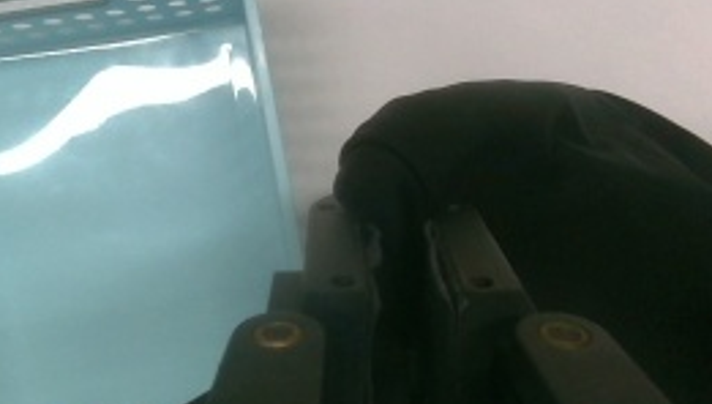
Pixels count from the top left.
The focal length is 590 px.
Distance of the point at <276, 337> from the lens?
I'd estimate 2.8in.
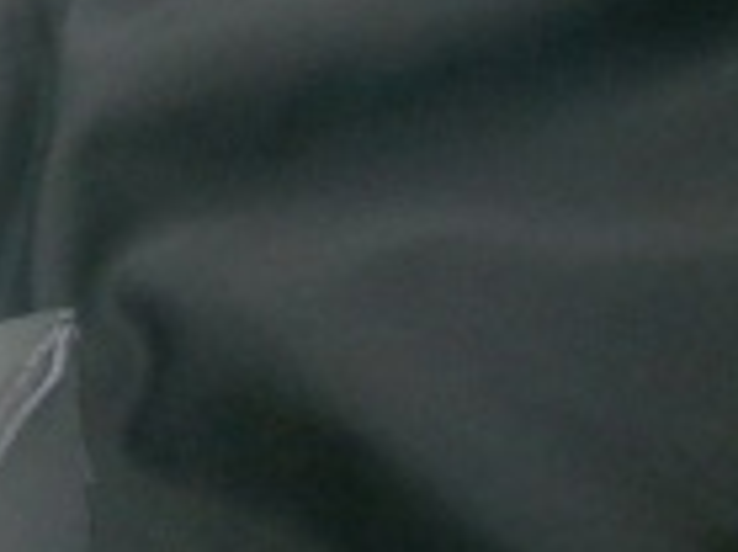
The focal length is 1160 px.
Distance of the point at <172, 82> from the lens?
I'd estimate 7.5in.
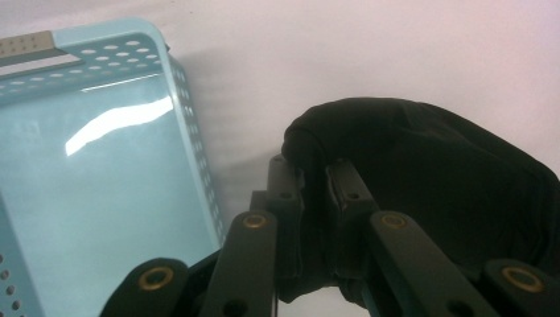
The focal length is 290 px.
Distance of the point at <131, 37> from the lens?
I'd estimate 7.2in.
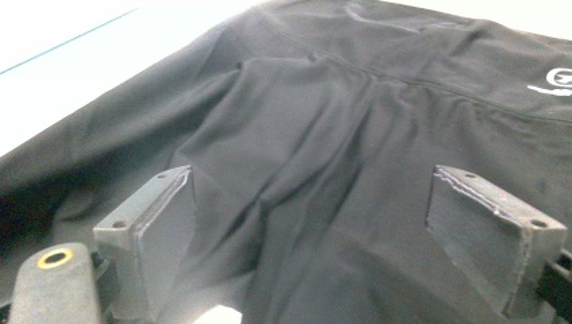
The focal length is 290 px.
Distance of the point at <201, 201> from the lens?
I'd estimate 6.7in.
